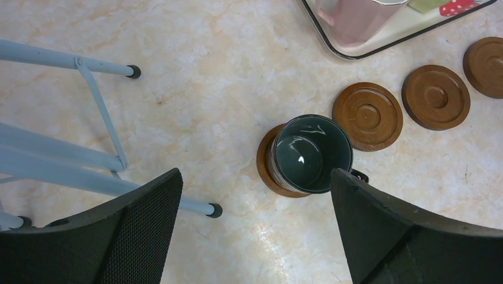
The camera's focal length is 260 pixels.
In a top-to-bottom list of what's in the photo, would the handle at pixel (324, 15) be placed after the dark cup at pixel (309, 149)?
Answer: No.
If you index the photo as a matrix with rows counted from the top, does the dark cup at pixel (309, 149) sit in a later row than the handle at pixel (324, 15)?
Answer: Yes.
